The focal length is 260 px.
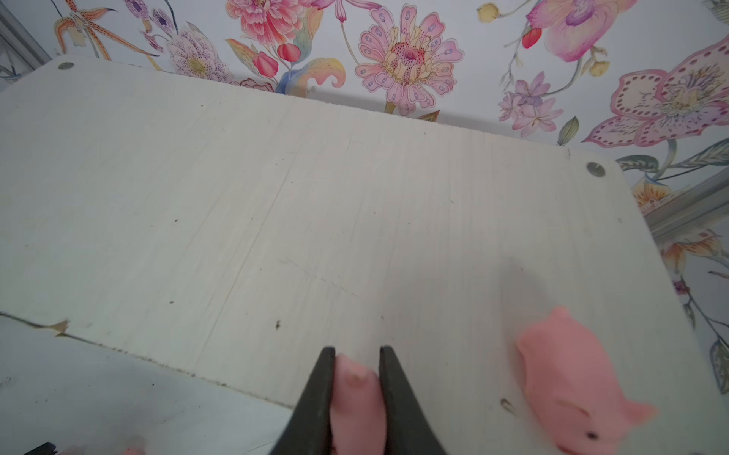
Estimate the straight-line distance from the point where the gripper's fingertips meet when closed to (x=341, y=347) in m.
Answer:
0.029

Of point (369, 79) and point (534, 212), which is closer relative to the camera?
point (534, 212)

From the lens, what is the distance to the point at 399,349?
0.122m

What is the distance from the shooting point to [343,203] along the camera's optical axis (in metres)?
0.166

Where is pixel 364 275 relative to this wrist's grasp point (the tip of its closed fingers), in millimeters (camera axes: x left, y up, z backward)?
(-6, 19, -47)

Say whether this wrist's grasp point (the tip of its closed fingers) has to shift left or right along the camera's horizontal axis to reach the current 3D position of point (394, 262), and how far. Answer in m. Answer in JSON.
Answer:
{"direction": "right", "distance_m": 0.024}

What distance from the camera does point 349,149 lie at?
0.633ft

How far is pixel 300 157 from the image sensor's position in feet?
0.613

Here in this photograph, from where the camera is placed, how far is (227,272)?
0.458 feet

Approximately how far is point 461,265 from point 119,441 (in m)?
0.535

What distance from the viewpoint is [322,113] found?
21.4 centimetres

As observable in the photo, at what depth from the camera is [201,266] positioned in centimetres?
14.1

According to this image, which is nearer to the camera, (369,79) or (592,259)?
(592,259)

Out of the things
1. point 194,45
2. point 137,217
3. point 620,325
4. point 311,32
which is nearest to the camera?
point 620,325

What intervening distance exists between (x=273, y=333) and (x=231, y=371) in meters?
0.022

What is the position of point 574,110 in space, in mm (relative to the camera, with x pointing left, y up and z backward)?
(-316, 140, -365)

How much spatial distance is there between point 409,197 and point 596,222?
0.121 meters

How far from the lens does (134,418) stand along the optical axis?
381mm

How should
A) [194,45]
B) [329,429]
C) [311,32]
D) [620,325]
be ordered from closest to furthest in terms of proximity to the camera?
[329,429]
[620,325]
[311,32]
[194,45]

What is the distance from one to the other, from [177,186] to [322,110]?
0.121 m

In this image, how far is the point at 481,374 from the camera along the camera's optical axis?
0.387ft

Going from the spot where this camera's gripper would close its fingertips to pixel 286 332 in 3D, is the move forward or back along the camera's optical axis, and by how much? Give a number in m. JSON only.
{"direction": "forward", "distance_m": 0.030}

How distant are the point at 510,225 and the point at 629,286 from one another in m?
0.066

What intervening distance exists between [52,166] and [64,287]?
0.320 feet

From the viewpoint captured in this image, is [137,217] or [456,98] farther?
[456,98]

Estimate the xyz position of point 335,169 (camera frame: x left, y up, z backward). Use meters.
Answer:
(0.014, 0.030, -0.182)

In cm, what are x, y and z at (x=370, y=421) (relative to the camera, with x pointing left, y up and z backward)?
(-0.4, -5.2, -6.8)
